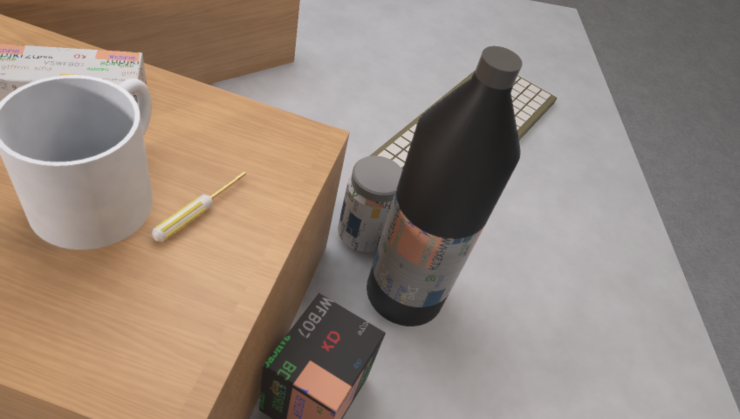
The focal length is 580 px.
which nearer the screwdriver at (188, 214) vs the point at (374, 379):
the screwdriver at (188, 214)
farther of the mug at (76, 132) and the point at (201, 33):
the point at (201, 33)
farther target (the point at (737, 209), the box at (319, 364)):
the point at (737, 209)
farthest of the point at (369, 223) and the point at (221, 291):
the point at (369, 223)
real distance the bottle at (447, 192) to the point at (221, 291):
18.9 cm
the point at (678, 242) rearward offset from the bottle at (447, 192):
123.9 cm
